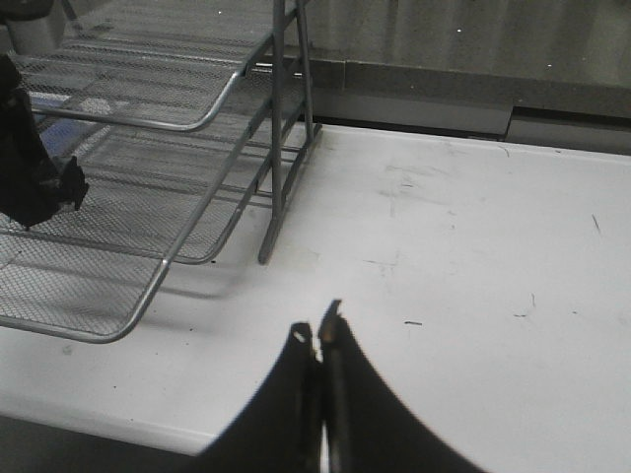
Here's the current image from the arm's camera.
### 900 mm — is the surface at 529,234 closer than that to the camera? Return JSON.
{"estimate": true}

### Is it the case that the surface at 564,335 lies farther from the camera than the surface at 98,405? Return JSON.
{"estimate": true}

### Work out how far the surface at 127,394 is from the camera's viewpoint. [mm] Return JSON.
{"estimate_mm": 368}

